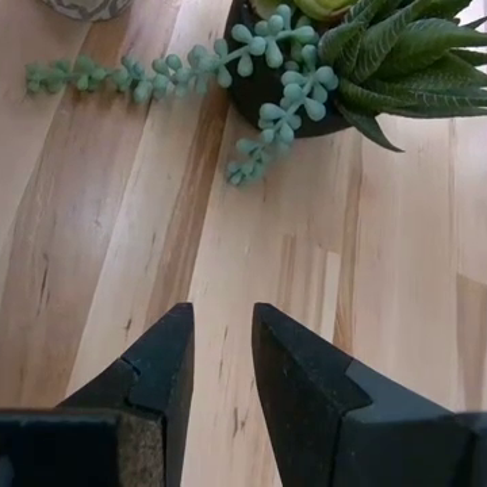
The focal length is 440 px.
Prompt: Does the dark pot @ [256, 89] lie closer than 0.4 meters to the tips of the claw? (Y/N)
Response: Y

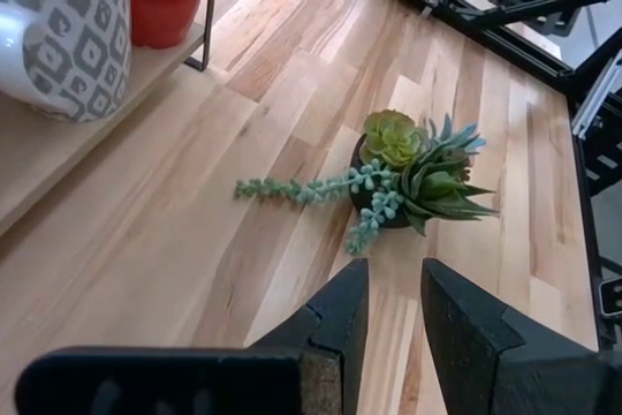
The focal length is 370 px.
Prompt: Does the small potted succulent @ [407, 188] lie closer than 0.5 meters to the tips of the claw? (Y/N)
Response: Y

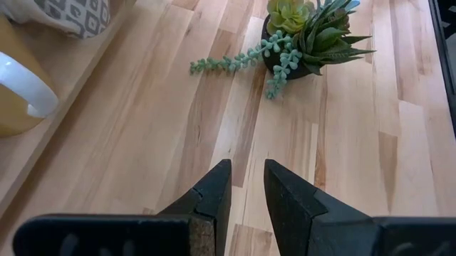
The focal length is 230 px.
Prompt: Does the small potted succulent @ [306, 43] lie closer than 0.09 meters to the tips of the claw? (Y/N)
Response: N

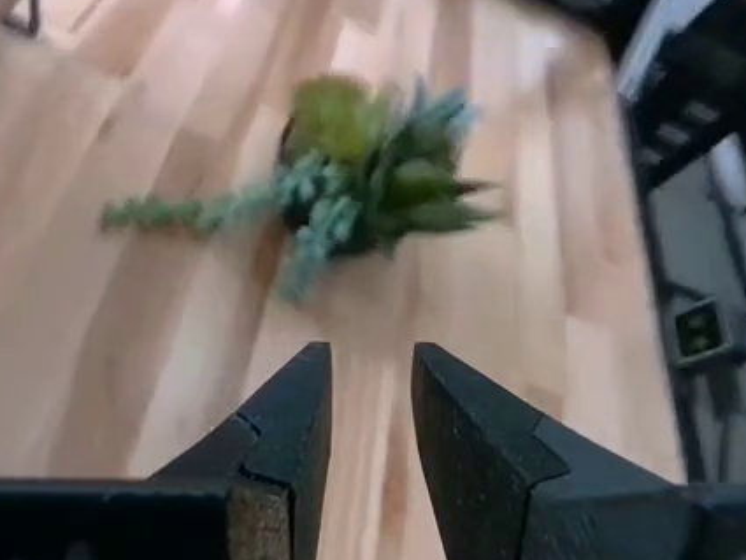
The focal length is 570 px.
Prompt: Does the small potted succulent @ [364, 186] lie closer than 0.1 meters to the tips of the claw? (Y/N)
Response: N

